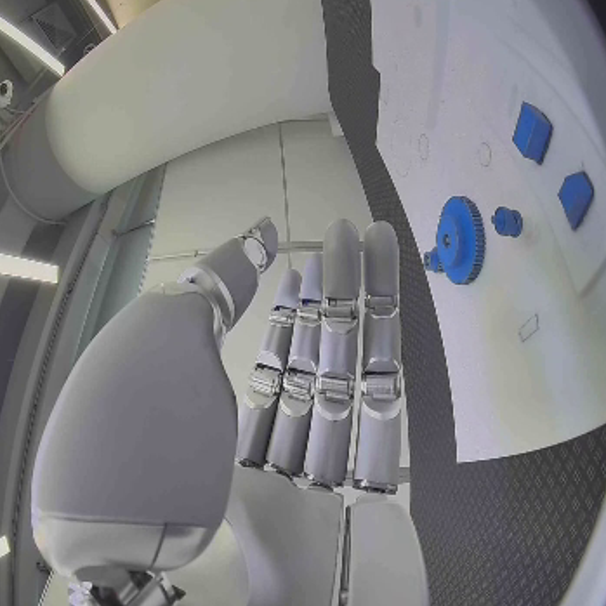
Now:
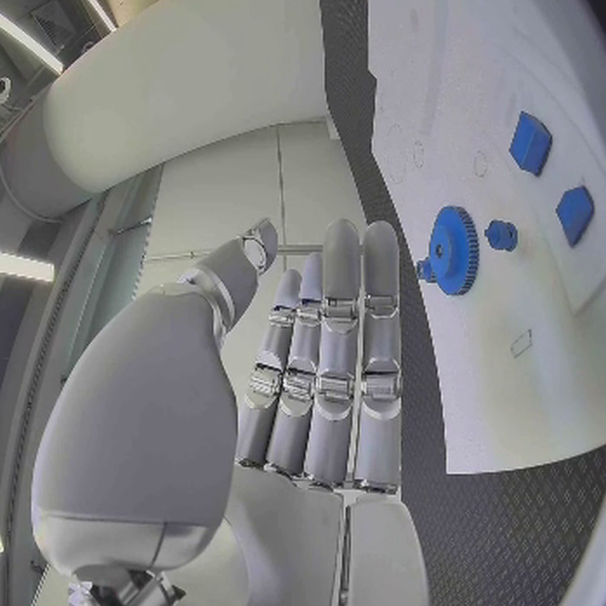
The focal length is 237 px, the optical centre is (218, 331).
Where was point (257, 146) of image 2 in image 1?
[260, 144]
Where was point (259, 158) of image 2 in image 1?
[262, 156]
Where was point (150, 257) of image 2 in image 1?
[153, 258]
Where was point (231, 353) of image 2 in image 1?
[231, 352]
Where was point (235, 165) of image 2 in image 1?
[238, 164]
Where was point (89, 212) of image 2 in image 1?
[92, 214]
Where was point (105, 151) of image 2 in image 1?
[107, 153]
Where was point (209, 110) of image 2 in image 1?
[211, 109]
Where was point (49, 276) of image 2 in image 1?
[54, 278]
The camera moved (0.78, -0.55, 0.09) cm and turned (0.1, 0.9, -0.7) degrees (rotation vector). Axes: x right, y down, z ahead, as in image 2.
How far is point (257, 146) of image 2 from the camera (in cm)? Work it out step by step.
In image 1: (260, 144)
Lens distortion: too large to triangulate
Depth ≈ 132.9 cm
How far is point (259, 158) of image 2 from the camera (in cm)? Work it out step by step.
In image 1: (262, 156)
Lens distortion: too large to triangulate
Depth ≈ 130.2 cm
